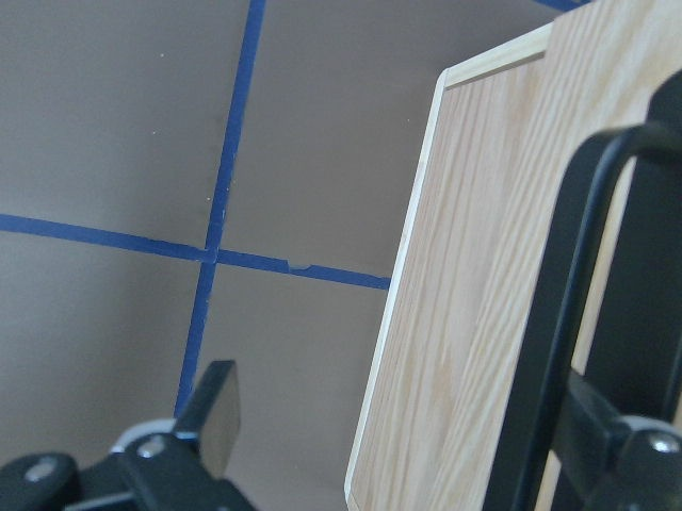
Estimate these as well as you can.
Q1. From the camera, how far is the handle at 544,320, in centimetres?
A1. Close to 12.4cm.

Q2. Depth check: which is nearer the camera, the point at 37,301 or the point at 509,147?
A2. It's the point at 509,147.

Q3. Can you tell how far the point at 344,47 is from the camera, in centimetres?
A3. The depth is 32.9cm.

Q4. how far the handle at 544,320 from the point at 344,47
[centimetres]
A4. Around 26.1cm, point to point.

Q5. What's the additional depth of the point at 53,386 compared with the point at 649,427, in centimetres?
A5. By about 21.4cm.

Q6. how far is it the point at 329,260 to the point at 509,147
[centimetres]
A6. ~15.2cm

